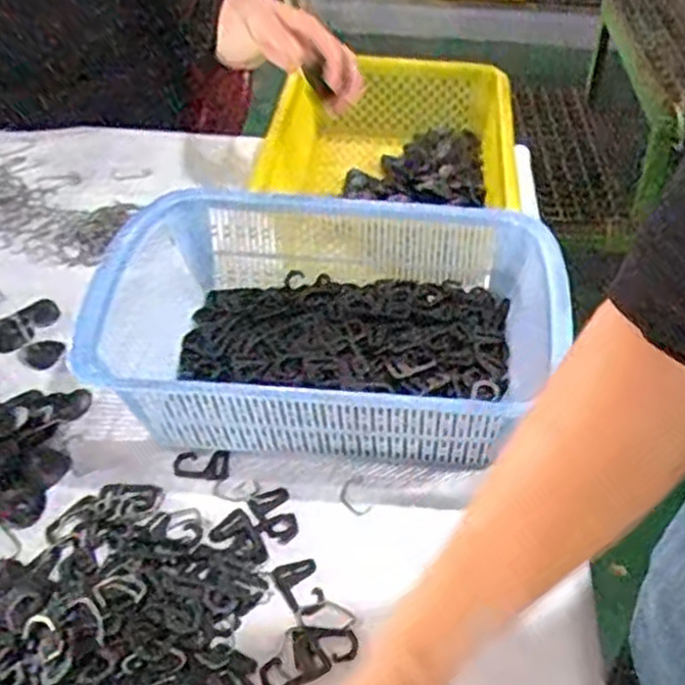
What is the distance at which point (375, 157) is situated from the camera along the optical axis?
101.9cm

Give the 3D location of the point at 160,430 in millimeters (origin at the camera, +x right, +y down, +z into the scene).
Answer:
(-137, 69, 614)

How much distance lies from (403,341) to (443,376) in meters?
0.056

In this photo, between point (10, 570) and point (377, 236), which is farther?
point (377, 236)

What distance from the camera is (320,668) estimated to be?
0.482 metres

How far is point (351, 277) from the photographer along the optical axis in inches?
29.44

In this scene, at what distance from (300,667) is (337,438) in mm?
173

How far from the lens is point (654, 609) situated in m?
0.435

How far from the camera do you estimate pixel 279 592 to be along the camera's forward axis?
525 millimetres

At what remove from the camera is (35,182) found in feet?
3.083

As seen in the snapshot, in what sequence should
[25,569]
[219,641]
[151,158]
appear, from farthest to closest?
[151,158] → [25,569] → [219,641]

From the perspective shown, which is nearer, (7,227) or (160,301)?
(160,301)

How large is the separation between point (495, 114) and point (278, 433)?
20.57 inches

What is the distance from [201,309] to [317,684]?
374 millimetres

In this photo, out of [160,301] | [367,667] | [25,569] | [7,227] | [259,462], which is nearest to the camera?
[367,667]

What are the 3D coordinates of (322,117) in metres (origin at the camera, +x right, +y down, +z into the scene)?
(-0.019, -0.260, 0.973)

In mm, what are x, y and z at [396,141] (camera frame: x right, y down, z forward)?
(71, -246, 1008)

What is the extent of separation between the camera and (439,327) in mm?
690

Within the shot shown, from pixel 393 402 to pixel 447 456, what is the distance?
8.5 centimetres

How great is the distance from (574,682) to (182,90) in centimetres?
91.6

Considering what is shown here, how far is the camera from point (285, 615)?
0.513m

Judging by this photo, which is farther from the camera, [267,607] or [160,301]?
[160,301]

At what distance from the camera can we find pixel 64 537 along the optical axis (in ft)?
1.864
